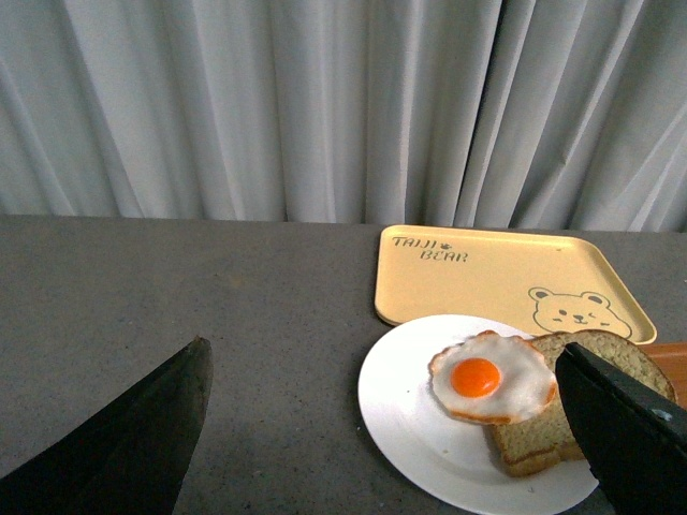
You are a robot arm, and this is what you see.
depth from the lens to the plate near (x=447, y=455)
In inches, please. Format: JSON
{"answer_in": 13.3}
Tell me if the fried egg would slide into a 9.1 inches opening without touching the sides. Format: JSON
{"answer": true}
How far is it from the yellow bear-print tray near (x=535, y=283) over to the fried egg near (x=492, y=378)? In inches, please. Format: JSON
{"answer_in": 9.4}
